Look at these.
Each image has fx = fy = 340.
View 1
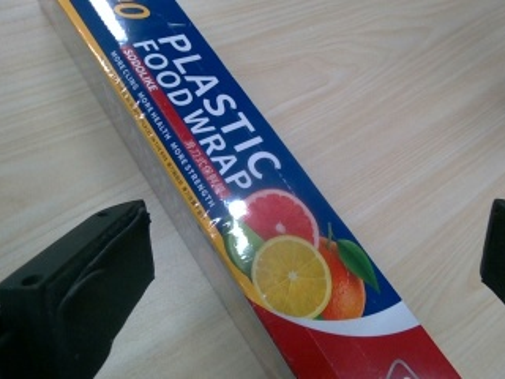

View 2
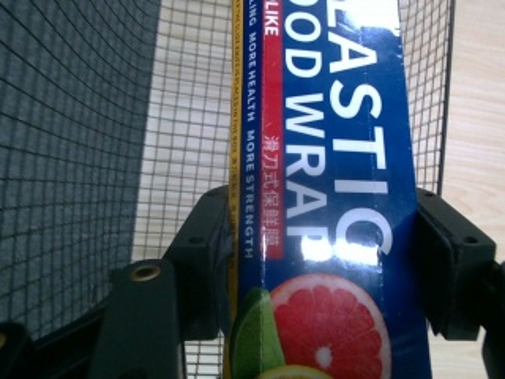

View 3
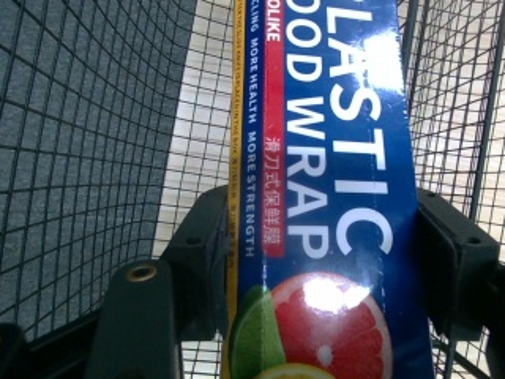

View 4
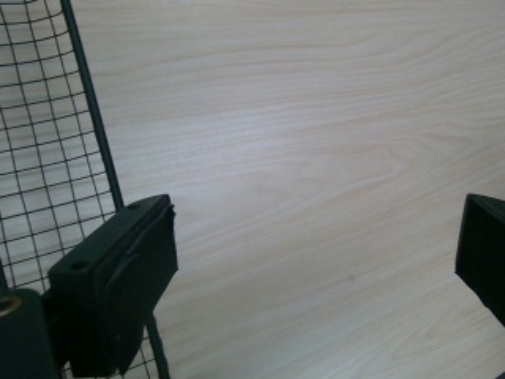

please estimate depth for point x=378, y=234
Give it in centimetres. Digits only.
31.3

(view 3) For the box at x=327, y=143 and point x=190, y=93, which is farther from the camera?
point x=190, y=93

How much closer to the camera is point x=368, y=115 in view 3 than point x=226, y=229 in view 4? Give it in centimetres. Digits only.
18.6

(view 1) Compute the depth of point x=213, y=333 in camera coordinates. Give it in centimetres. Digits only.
16.5

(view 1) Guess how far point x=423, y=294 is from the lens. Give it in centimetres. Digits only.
18.6

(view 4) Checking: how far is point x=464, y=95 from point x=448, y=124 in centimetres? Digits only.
4.7

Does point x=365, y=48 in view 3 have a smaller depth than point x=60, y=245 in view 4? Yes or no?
yes

